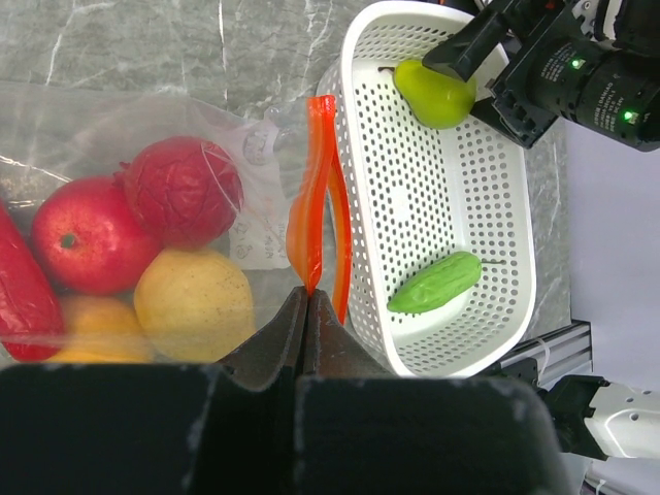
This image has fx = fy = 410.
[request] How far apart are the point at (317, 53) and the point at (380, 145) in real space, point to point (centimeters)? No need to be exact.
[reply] ~12 centimeters.
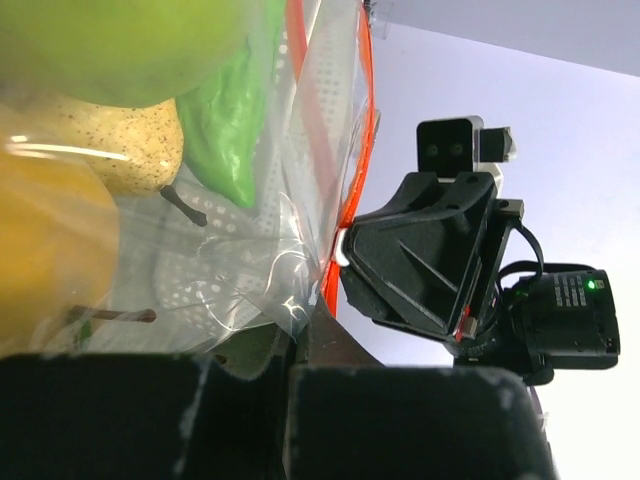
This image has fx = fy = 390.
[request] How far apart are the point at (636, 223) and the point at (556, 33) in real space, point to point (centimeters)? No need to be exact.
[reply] ~40 centimeters.
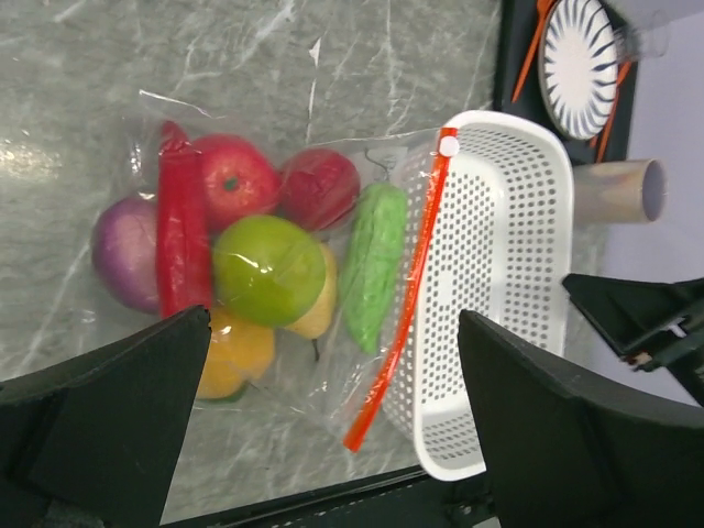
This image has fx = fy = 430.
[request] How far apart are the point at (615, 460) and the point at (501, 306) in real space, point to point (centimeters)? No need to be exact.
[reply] ~52 centimeters.
